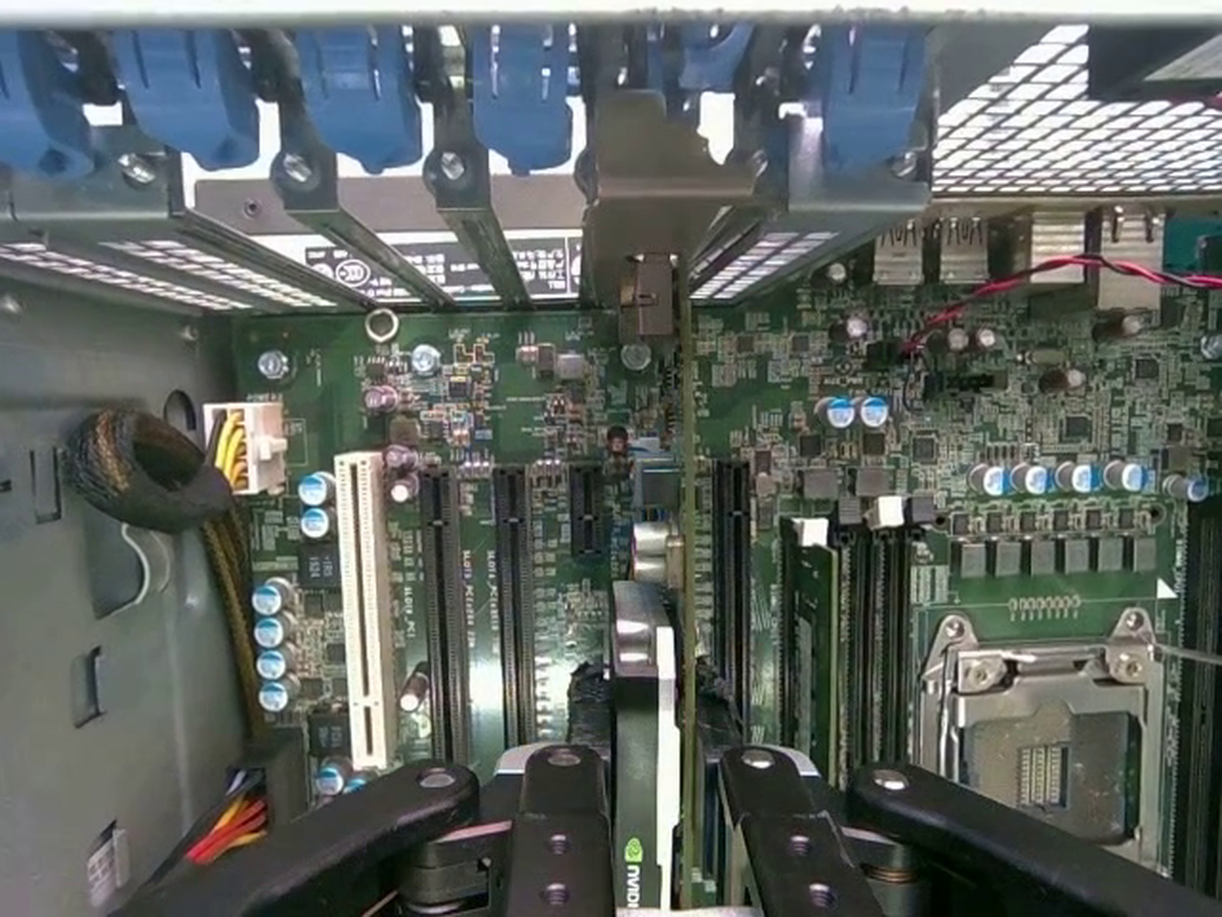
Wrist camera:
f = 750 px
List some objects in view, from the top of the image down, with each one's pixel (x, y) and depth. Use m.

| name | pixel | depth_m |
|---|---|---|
| blue plastic clip | [711, 63] | 0.092 |
| blue plastic clip | [869, 86] | 0.089 |
| blue plastic clip | [191, 92] | 0.084 |
| blue plastic clip | [361, 102] | 0.085 |
| blue plastic clip | [522, 113] | 0.089 |
| white power connector | [262, 421] | 0.191 |
| black cable bundle | [138, 469] | 0.148 |
| white expansion slot | [359, 476] | 0.197 |
| green motherboard | [858, 503] | 0.200 |
| metal CPU socket | [1070, 736] | 0.224 |

